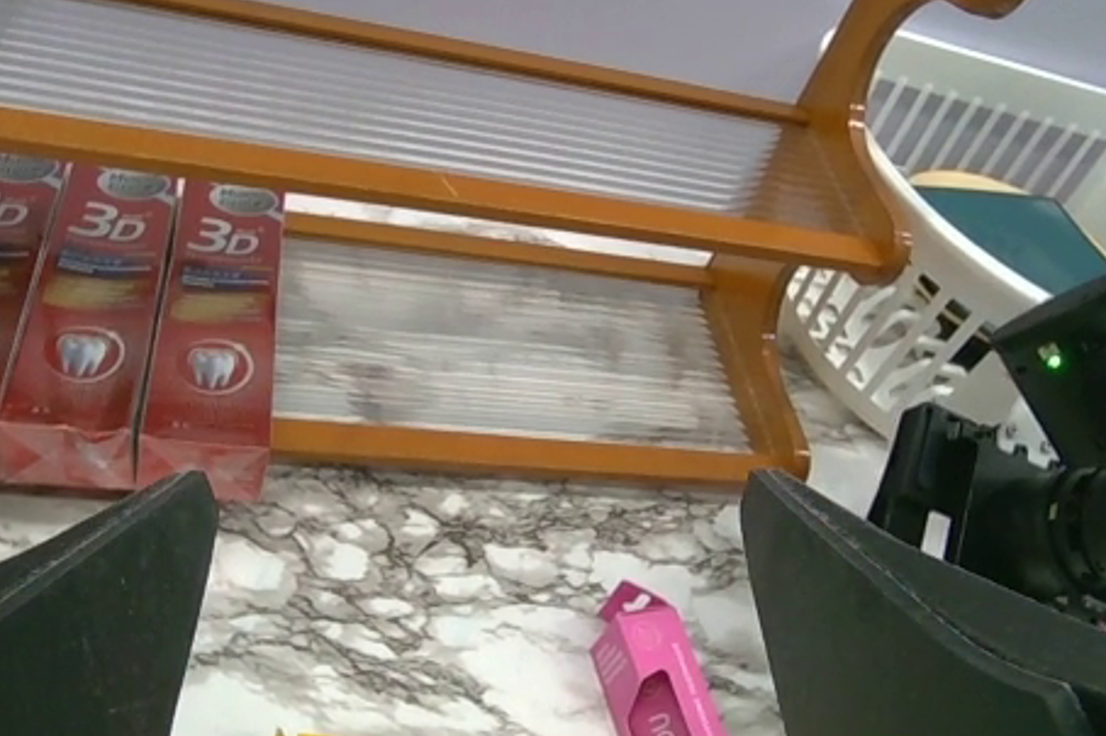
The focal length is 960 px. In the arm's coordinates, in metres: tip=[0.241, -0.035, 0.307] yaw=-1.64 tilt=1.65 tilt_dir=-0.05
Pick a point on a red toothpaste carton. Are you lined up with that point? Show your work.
Red toothpaste carton: pixel (76, 381)
Spot straight below the gripper: below the picture
Offset right in the picture: about -0.132 m
Offset up in the picture: about 0.201 m
Picture right, in the arm's axes = (cos(yaw), sin(yaw)) = (cos(-1.64), sin(-1.64)) = (-0.069, -0.998)
Picture up, in the arm's axes = (-sin(yaw), cos(yaw)) = (0.998, -0.069)
Move = offset right * picture right + offset up * picture up = -0.132 * (-0.069, -0.998) + 0.201 * (0.998, -0.069) = (0.210, 0.118) m
Goal = tip + move = (0.241, -0.035) + (0.210, 0.118) = (0.451, 0.083) m
Length of the move = sqrt(0.210^2 + 0.118^2) = 0.241 m
Lined up (within 0.02 m)? 0.241 >= 0.02, so no
